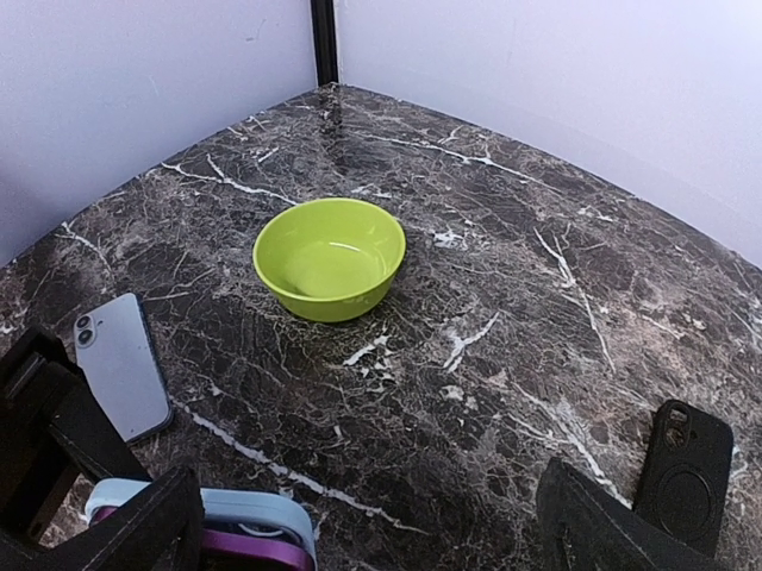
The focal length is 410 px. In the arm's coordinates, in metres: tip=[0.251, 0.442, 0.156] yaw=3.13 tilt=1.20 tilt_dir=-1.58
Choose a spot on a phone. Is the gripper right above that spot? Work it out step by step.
Phone: pixel (112, 344)
Spot straight below the gripper: (372, 552)
Gap right in the picture ≈ -0.216 m
Gap up in the picture ≈ 0.138 m
Picture right, in the arm's axes = (cos(yaw), sin(yaw)) = (cos(3.13), sin(3.13)) = (-1.000, 0.012)
Picture up, in the arm's axes = (-sin(yaw), cos(yaw)) = (-0.012, -1.000)
Move = gap right × picture right + gap up × picture up = -0.216 × (-1.000, 0.012) + 0.138 × (-0.012, -1.000) = (0.214, -0.141) m
Goal = tip + move = (0.251, 0.442) + (0.214, -0.141) = (0.465, 0.301) m
Length of the move = √(0.214² + (-0.141)²) = 0.256 m
Lined up (within 0.02 m)? 0.256 ≥ 0.02, so no
